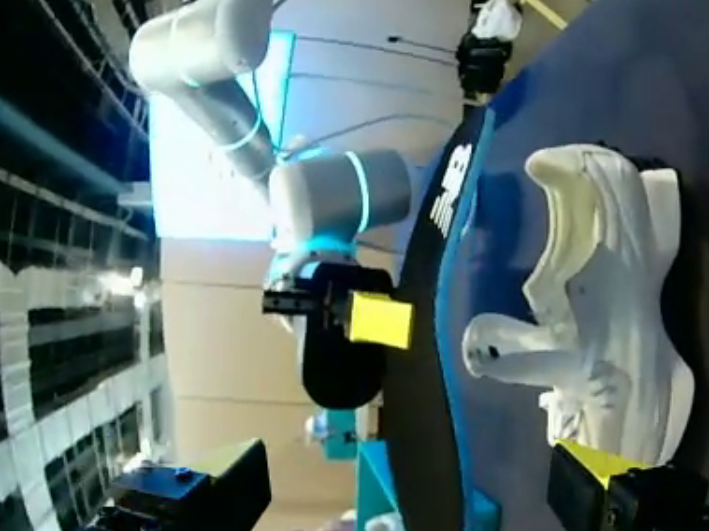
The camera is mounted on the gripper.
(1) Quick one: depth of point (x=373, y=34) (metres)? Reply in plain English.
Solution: From the viewpoint of this photo, point (x=373, y=34) is 2.3 m away.
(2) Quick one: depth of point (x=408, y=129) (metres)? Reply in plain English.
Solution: From the viewpoint of this photo, point (x=408, y=129) is 2.4 m away.
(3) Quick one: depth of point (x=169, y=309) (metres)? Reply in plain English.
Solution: From the viewpoint of this photo, point (x=169, y=309) is 2.3 m away.
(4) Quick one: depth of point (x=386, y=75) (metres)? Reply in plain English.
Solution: From the viewpoint of this photo, point (x=386, y=75) is 2.3 m away.
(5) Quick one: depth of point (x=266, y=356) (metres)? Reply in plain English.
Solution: From the viewpoint of this photo, point (x=266, y=356) is 2.4 m away.
